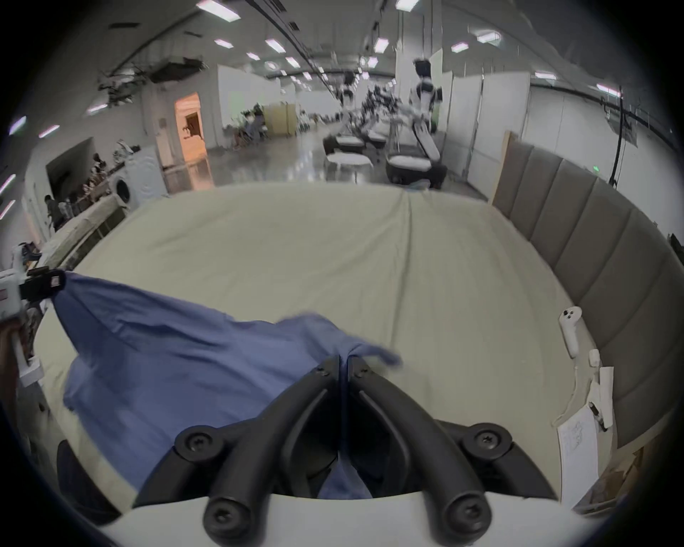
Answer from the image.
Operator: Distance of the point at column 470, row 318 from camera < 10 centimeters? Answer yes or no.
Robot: No.
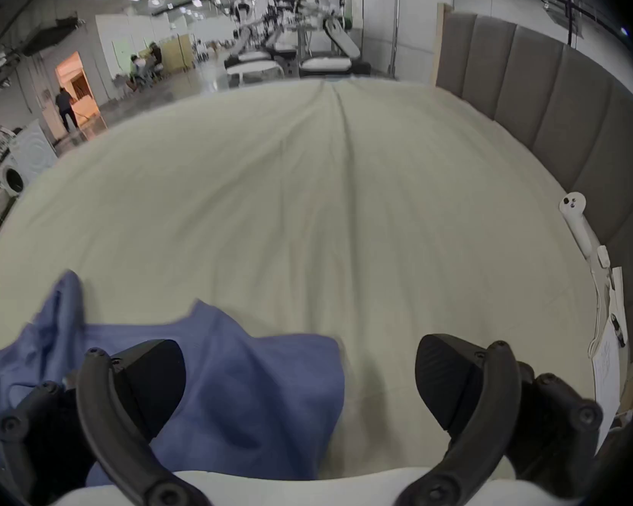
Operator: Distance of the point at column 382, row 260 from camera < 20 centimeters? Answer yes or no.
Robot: Yes.
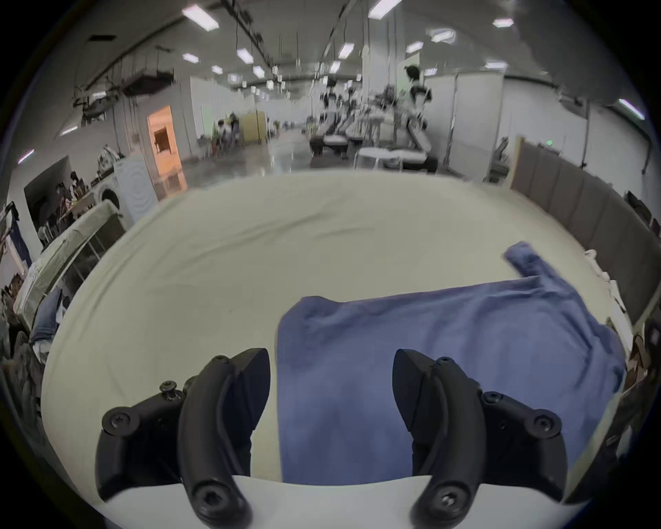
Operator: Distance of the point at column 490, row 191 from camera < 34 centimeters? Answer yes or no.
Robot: No.
